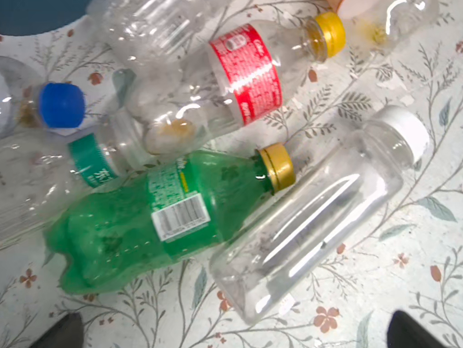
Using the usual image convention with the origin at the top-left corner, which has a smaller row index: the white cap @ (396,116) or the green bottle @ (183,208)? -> The white cap.
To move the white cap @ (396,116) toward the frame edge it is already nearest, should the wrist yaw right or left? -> Left.
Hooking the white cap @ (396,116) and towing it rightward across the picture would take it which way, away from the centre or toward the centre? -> Away from the centre.
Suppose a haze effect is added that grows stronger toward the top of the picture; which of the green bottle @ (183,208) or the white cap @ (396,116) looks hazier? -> The white cap.
